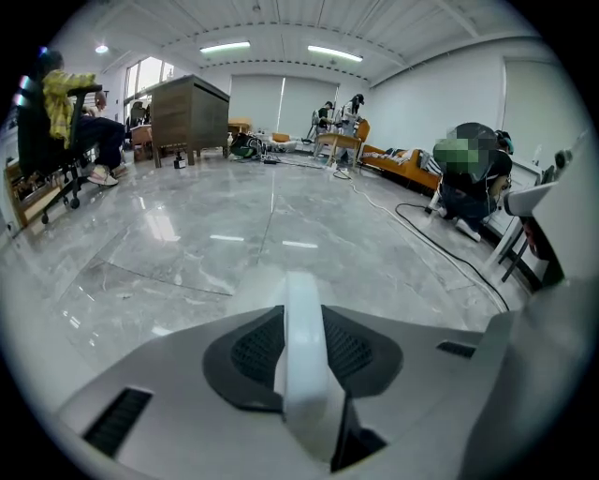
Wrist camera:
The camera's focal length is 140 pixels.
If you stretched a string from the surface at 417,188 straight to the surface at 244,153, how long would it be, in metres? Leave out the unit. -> 2.506
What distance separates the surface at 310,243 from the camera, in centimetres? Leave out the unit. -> 29.4
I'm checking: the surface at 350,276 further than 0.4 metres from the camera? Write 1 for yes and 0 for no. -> 0
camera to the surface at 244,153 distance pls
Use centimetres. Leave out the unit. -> 136.0
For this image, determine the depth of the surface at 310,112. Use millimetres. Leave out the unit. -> 3676
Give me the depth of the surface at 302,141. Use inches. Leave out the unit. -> 159.8
